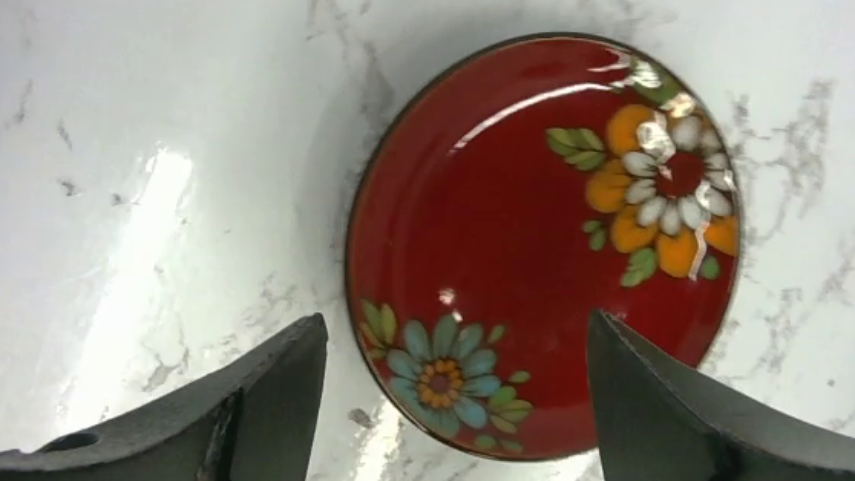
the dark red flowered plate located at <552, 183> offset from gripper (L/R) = right: 36 mm
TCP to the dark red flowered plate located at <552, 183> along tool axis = 83 mm
